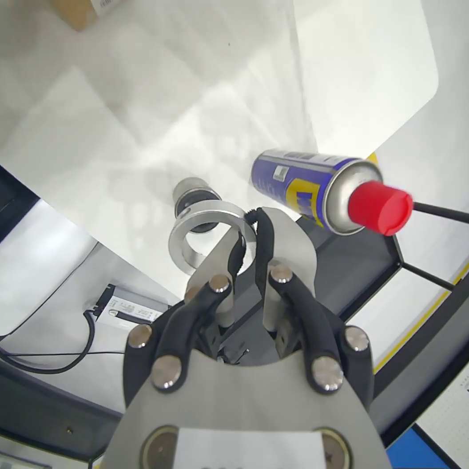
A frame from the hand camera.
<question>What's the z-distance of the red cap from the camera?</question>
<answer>roughly 5.3 inches</answer>
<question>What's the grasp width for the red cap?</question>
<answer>roughly 1.6 inches</answer>
